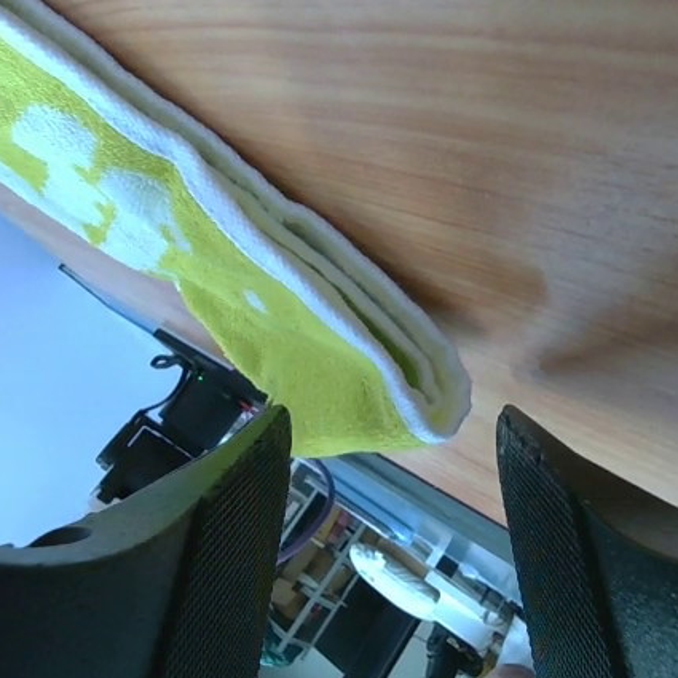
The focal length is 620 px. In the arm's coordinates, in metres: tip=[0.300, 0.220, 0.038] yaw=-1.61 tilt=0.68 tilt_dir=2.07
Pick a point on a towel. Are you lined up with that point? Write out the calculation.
Towel: pixel (0, 80)
Spot straight below the gripper: (395, 413)
Error right in the image ≈ -0.113 m
Error up in the image ≈ 0.038 m
Image right, in the arm's axes = (cos(yaw), sin(yaw)) = (cos(-1.61), sin(-1.61)) = (-0.039, -0.999)
Image up, in the arm's axes = (-sin(yaw), cos(yaw)) = (0.999, -0.039)
Move = error right * image right + error up * image up = -0.113 * (-0.039, -0.999) + 0.038 * (0.999, -0.039) = (0.042, 0.111) m
Target = tip + move = (0.300, 0.220) + (0.042, 0.111) = (0.342, 0.331) m
Distance to move = sqrt(0.042^2 + 0.111^2) = 0.119 m
Lined up (within 0.02 m)? 0.119 >= 0.02, so no
